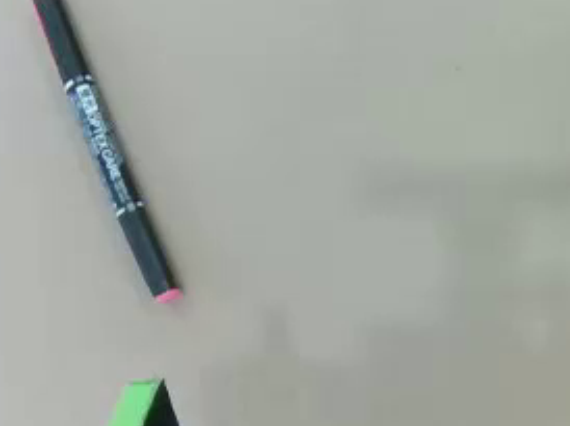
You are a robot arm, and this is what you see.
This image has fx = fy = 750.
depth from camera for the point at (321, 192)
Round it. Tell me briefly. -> Looking through the camera, the point at (321, 192) is about 25 centimeters away.
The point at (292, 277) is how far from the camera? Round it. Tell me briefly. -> The camera sees the point at (292, 277) at a depth of 26 centimeters.
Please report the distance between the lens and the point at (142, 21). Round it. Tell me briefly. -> Relative to the camera, the point at (142, 21) sits at a depth of 28 centimeters.
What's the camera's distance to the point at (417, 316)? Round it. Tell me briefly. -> The distance from the camera to the point at (417, 316) is 24 centimeters.
